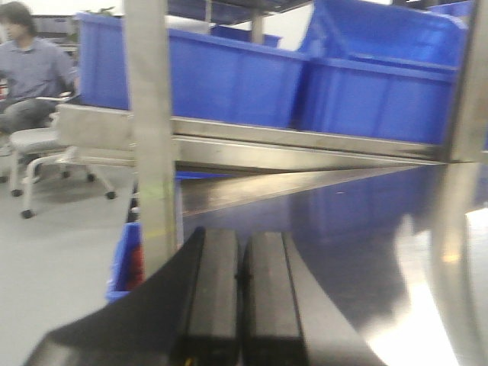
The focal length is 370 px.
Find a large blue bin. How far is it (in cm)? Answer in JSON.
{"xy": [382, 70], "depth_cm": 75.2}
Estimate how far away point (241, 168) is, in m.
0.74
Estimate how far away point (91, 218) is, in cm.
233.8
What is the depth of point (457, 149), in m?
0.76
